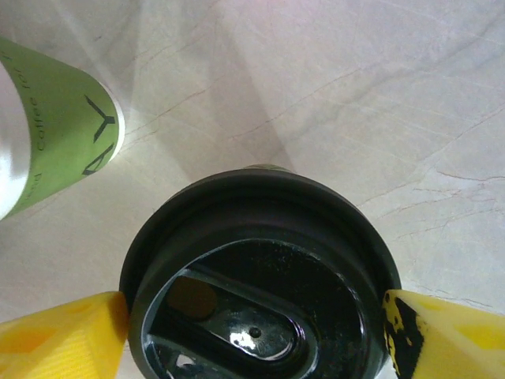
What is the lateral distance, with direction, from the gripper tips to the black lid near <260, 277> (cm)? right by 0.2 cm
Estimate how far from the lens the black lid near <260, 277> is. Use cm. about 8.7 cm
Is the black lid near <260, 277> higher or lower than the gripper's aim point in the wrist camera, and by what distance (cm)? up by 1.2 cm
